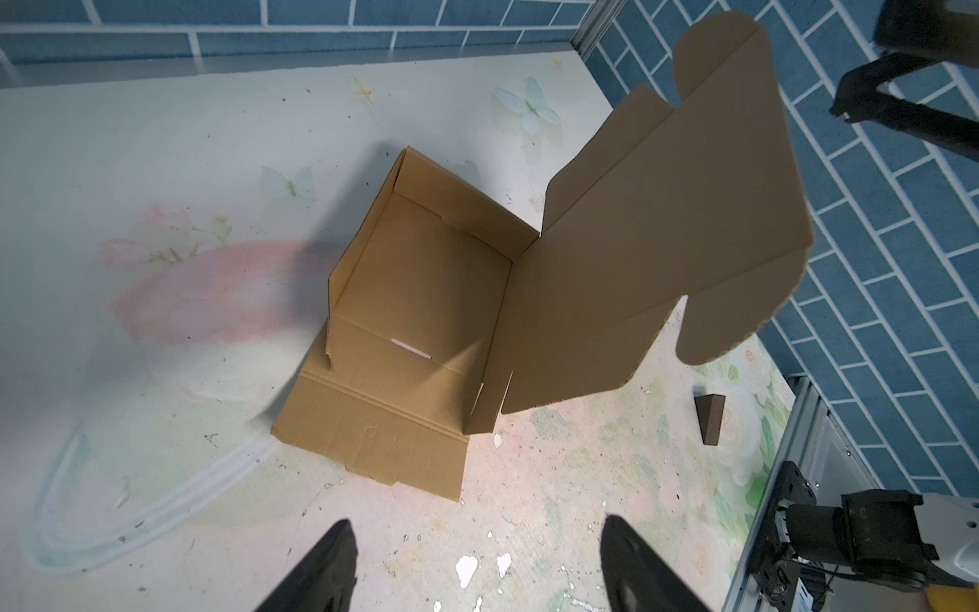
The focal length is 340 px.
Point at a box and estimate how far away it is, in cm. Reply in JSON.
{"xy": [484, 317], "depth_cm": 34.7}
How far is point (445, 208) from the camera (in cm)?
34.7
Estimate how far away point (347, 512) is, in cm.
24.9
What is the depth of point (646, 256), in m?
0.193
